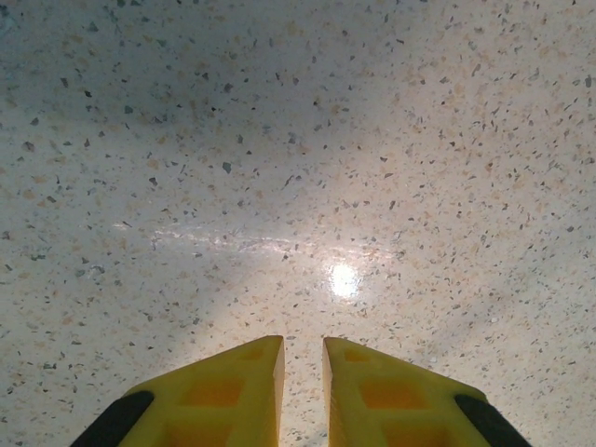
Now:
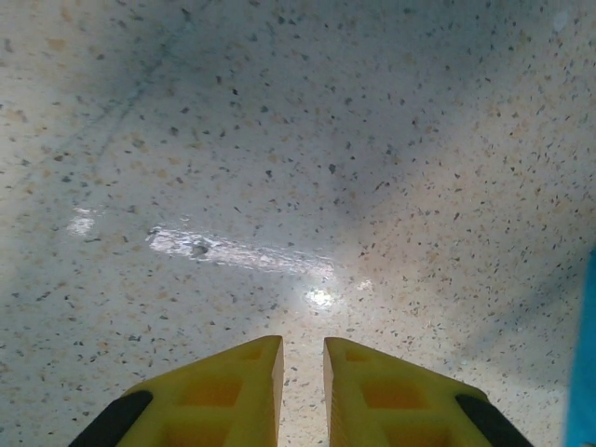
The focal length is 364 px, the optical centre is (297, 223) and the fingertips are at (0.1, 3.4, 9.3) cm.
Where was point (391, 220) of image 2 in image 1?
[312, 217]
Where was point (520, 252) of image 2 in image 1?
[479, 237]
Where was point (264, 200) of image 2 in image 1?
[155, 211]
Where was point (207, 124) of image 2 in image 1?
[65, 134]
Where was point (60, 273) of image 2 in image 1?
out of view
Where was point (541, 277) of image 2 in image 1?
[510, 261]
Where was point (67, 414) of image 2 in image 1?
out of view
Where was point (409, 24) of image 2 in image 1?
out of view
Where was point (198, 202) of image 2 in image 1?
[80, 220]
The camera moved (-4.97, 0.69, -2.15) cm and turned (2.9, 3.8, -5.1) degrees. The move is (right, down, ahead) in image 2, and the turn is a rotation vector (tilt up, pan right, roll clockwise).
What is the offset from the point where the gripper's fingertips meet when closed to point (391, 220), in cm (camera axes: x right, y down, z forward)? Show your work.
Same point in image 1: (312, 217)
Lens distortion: small
With the camera's turn undone = (312, 217) rotated by (-2.9, -3.8, 5.1) degrees = (288, 236)
Parallax in x = 288 - 391 = -103 px
Pixels from centre = 288 - 297 = -9 px
Depth = (focal length × move right - pixels from centre × move ahead) / parallax = (364 × (-4.97) - (-9) × (-2.15)) / (-103) = (-1809.08 - 19.35) / (-103) = -1828.43 / (-103) = 17.8 cm
Right of the camera = (x - centre x) × depth / focal length = (391 - 297) × 17.8 / 364 = 4.6 cm
Down from the camera = (y - centre y) × depth / focal length = (220 - 223) × 17.8 / 364 = -0.1 cm
From the fingertips = (right, down, depth) - fingertips = (4.6, -0.1, 17.8) - (0.1, 3.4, 9.3) = (4.5, -3.5, 8.5) cm
If I closed now, would that point be between the fingertips? no
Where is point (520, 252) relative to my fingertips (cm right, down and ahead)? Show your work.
Same point in image 1: (479, 237)
Lens distortion: small
With the camera's turn undone = (479, 237) rotated by (-2.9, -3.8, 5.1) degrees = (448, 269)
Parallax in x = 448 - 520 = -72 px
Pixels from centre = 448 - 297 = 151 px
Depth = (focal length × move right - pixels from centre × move ahead) / parallax = (364 × (-4.97) - 151 × (-2.15)) / (-72) = (-1809.08 - (-324.65)) / (-72) = -1484.43 / (-72) = 20.6 cm
Right of the camera = (x - centre x) × depth / focal length = (520 - 297) × 20.6 / 364 = 12.6 cm
Down from the camera = (y - centre y) × depth / focal length = (252 - 223) × 20.6 / 364 = 1.6 cm
From the fingertips = (right, down, depth) - fingertips = (12.6, 1.6, 20.6) - (0.1, 3.4, 9.3) = (12.5, -1.8, 11.3) cm
If I closed now, would that point be between the fingertips? no
